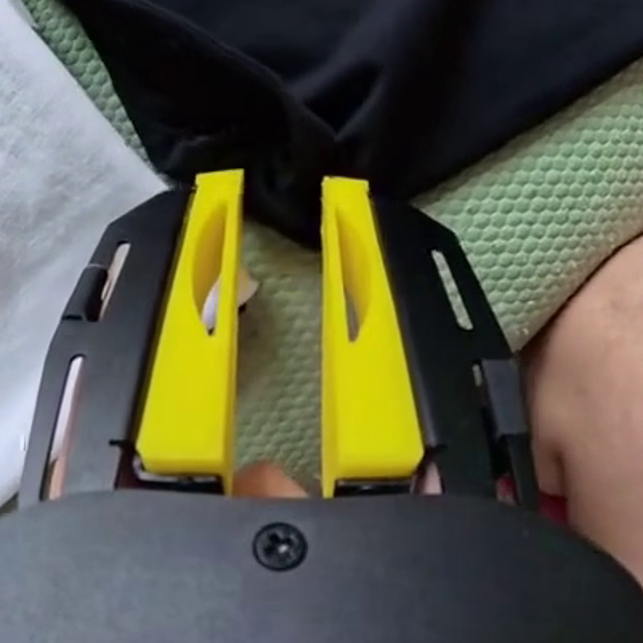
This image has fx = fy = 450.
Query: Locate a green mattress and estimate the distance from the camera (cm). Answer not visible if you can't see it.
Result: <618, 178>, 18.3 cm
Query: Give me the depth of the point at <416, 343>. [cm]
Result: 8.6
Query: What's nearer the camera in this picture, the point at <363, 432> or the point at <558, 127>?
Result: point at <363, 432>
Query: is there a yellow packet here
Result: No
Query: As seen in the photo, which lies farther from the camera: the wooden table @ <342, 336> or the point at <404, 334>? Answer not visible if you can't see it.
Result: not visible
